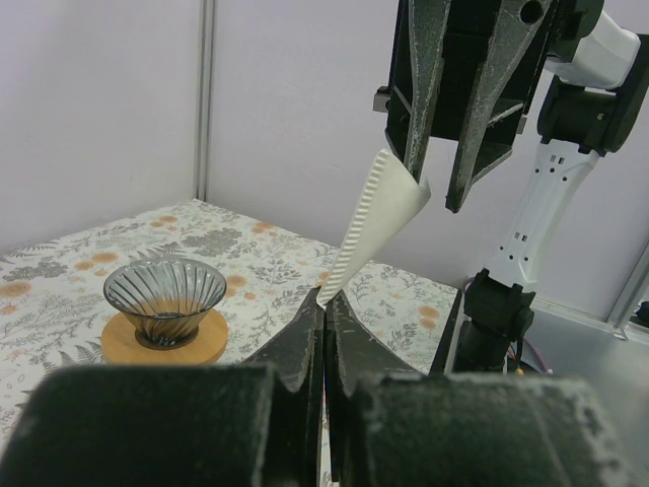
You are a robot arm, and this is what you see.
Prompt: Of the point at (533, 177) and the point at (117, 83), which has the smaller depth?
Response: the point at (533, 177)

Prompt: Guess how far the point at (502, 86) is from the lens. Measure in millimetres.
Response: 151 mm

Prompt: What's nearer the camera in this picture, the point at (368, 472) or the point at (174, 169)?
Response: the point at (368, 472)

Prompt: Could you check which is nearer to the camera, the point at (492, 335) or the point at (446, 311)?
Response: the point at (492, 335)

